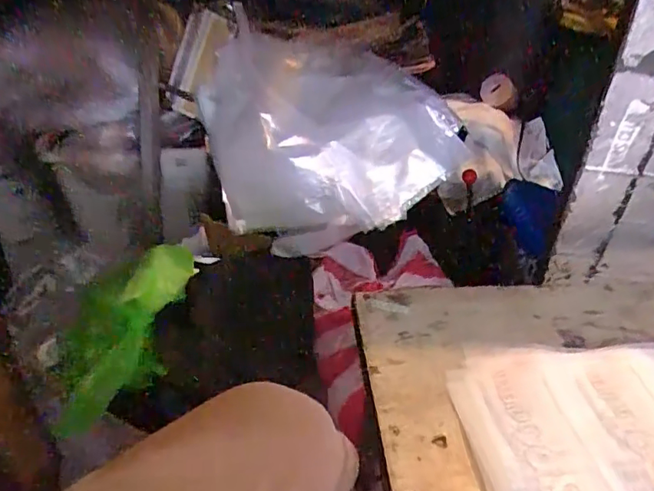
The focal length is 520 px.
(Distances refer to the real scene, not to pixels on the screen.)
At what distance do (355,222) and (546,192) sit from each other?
0.51 m

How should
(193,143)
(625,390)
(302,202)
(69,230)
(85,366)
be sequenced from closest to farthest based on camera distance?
(625,390)
(85,366)
(302,202)
(193,143)
(69,230)

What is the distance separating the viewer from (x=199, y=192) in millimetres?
1043

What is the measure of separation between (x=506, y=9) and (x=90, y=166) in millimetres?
966

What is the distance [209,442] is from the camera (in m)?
0.38

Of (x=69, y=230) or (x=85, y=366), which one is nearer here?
(x=85, y=366)

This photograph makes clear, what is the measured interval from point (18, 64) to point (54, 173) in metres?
0.23

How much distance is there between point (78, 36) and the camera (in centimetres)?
82.7

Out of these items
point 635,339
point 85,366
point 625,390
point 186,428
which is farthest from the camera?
point 85,366

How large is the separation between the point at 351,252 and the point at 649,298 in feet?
1.58

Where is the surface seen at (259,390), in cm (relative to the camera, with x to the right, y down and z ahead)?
(-5.5, 12.0, 42.7)

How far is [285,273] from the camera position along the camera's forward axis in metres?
0.98

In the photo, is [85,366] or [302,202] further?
[302,202]

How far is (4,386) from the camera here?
691mm

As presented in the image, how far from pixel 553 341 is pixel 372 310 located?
0.21m

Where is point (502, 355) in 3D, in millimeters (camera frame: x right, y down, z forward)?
(190, 119, 562)

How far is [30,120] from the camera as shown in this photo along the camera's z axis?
1.01m

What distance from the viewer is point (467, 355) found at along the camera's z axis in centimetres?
55.9

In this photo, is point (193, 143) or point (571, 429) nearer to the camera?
point (571, 429)

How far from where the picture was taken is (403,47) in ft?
3.89

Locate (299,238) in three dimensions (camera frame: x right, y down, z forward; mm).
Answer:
(-50, -13, 946)

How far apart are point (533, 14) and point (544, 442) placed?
103.9 cm

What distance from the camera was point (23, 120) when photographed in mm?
1007
